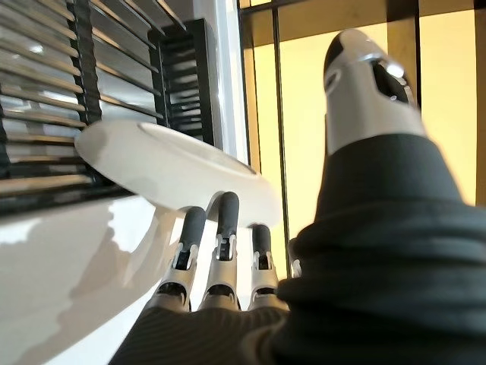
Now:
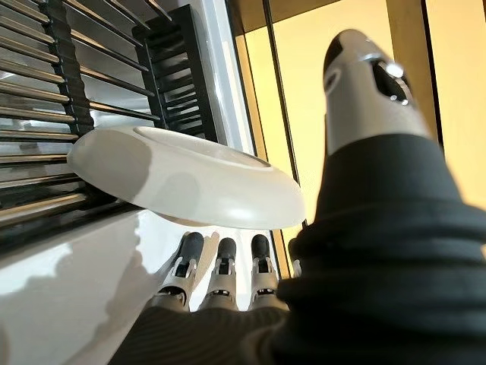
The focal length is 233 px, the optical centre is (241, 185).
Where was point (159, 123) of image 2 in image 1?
[161, 121]
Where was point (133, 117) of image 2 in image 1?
[138, 112]
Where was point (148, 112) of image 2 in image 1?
[153, 109]
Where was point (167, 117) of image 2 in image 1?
[170, 116]
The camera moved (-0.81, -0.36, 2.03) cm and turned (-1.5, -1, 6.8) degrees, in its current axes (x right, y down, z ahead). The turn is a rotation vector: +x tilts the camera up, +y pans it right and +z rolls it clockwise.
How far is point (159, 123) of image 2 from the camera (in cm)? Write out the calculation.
Same point in image 1: (161, 121)
Lens distortion: small
With the camera's turn undone = (161, 121) rotated by (1.5, 1, -6.8) degrees = (158, 125)
Parallax in y = 125 − 123 = 2 px, too small to triangulate
Depth by eye ≈ 30.7 cm
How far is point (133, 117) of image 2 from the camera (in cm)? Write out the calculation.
Same point in image 1: (138, 112)
Lens distortion: small
With the camera's turn undone = (138, 112) rotated by (1.5, 1, -6.8) degrees = (134, 118)
Parallax in x = 134 − 133 = 1 px, too small to triangulate
Depth by eye ≈ 26.8 cm
